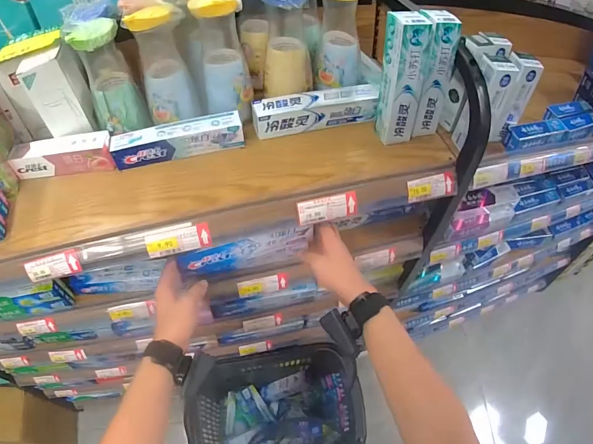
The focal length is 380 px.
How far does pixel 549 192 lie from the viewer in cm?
91.5

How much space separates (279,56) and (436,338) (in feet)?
4.573

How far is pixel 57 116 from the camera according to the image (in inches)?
20.29

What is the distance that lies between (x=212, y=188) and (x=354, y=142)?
0.826 feet

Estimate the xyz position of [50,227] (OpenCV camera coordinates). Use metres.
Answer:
(-0.380, 0.005, 0.506)

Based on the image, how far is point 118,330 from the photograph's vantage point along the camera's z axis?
788 mm

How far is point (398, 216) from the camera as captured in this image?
0.796 metres

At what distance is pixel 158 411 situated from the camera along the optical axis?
39.6 cm

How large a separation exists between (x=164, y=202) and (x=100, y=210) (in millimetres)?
104

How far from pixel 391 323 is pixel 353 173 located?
9.07 inches

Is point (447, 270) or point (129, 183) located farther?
point (447, 270)

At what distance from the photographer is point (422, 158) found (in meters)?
0.627

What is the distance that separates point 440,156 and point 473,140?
81 mm

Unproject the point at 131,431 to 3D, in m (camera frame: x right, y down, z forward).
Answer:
(-0.173, 0.236, 0.349)

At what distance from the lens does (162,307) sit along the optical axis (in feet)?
1.632

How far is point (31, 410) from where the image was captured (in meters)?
1.033

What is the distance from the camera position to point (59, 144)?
0.540 meters

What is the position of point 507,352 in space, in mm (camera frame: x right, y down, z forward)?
(990, 541, 1456)

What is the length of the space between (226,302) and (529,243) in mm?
1040
